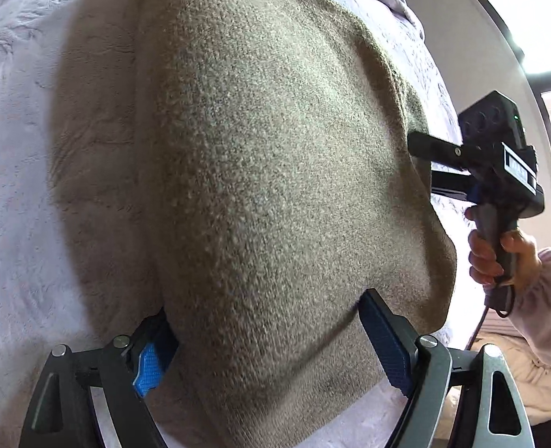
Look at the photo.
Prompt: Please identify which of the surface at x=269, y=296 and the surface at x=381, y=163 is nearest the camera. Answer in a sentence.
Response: Of the surface at x=269, y=296 and the surface at x=381, y=163, the camera is closer to the surface at x=269, y=296.

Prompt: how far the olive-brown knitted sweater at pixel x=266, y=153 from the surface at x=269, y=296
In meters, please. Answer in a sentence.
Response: Measured in 3D, the distance from the olive-brown knitted sweater at pixel x=266, y=153 to the surface at x=269, y=296 is 0.053 meters.

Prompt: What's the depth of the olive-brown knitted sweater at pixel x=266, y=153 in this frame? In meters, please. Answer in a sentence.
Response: The estimated depth of the olive-brown knitted sweater at pixel x=266, y=153 from the camera is 0.088 meters.

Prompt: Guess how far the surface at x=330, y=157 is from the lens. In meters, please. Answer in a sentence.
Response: The distance between the lens and the surface at x=330, y=157 is 0.117 meters.

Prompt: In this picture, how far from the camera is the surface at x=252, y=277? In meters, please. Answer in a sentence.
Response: The image puts the surface at x=252, y=277 at a depth of 0.083 meters.

